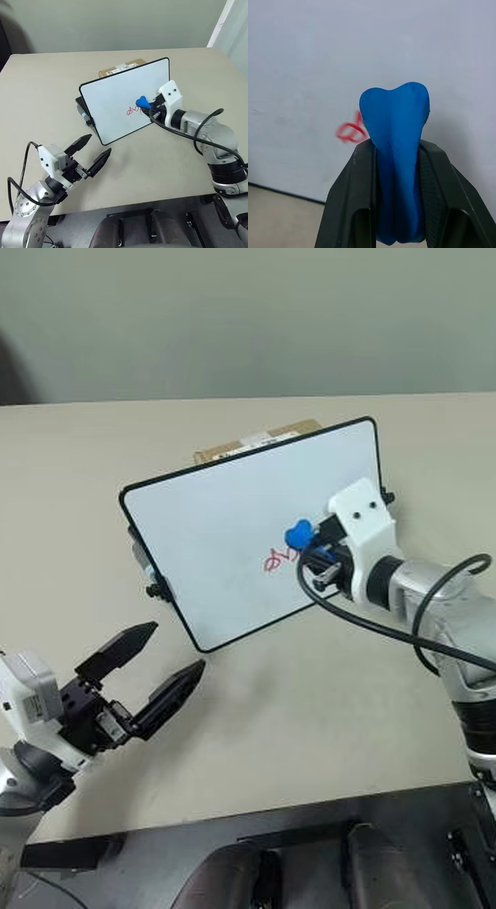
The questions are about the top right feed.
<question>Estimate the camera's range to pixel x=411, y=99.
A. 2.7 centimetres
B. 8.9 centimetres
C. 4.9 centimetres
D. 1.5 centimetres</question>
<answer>B.</answer>
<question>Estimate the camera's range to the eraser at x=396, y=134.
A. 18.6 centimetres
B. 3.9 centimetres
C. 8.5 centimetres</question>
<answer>C.</answer>
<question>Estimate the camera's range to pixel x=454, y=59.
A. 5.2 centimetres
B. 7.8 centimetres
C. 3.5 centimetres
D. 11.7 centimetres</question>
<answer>D.</answer>
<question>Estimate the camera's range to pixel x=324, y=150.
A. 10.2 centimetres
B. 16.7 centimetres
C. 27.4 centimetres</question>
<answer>B.</answer>
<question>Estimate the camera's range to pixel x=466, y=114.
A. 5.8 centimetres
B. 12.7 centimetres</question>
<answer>B.</answer>
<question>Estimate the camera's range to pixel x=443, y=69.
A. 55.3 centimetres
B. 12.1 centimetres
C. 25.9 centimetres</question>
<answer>B.</answer>
